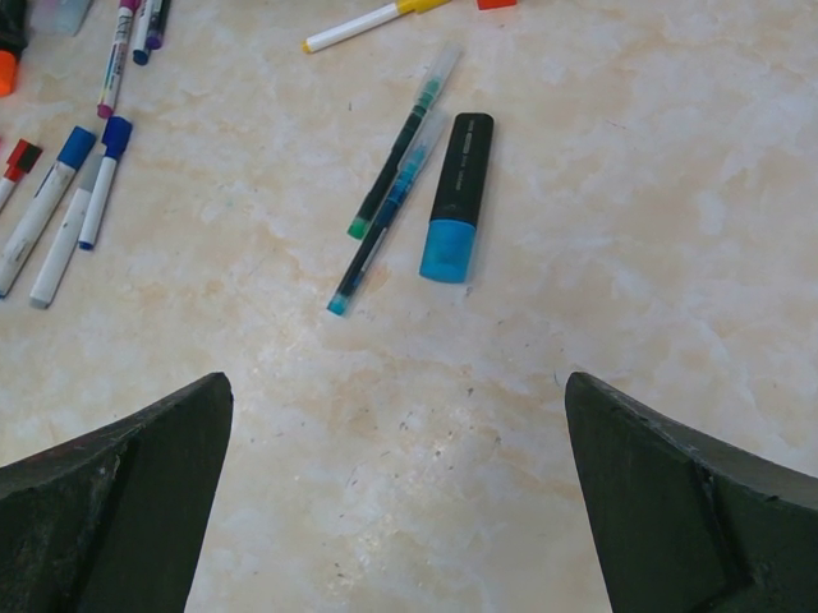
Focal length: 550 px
I need to move sideways to line up with the blue-capped highlighter located at (455,210), and the move is 2.8 centimetres right.
In the left-right direction, the blue cap located at (447,243) is displaced from the claw by 2.4 centimetres right.
The remaining forward travel before the fingers are even with the blue-capped highlighter located at (455,210) is 16.4 centimetres.
